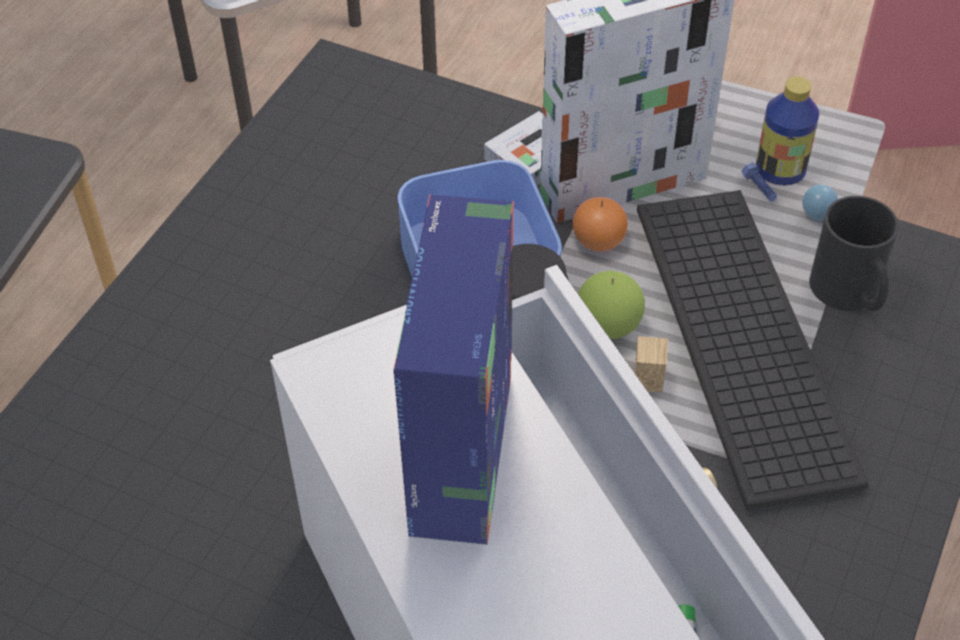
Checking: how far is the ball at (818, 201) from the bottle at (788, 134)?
Close to 0.3 feet.
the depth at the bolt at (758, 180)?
Maybe 5.8 feet.
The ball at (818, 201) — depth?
About 5.6 feet from the camera.
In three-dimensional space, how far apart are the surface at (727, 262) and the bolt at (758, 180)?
Looks like 0.5 feet.
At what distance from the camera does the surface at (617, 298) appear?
Around 5.1 feet.
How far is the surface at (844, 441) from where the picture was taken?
Its depth is about 4.9 feet.
